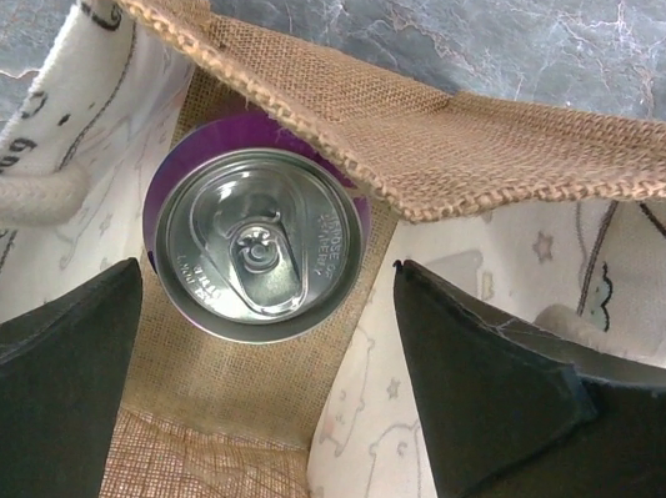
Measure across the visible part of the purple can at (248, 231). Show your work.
Real size ≈ 6.0 cm
Opposite edges: (164, 161), (337, 306)
Apparent size = √((337 − 164)² + (306 − 161)²) = 226 px
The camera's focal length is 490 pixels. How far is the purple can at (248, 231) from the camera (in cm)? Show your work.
Distance = focal length × real size ÷ apparent size = 490 × 6.0 ÷ 226 = 13.0 cm
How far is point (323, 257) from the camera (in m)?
0.128
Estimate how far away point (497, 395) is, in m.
0.082
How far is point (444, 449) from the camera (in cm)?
10.7
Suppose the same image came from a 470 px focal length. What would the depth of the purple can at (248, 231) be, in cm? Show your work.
Distance = focal length × real size ÷ apparent size = 470 × 6.0 ÷ 226 = 12.5 cm
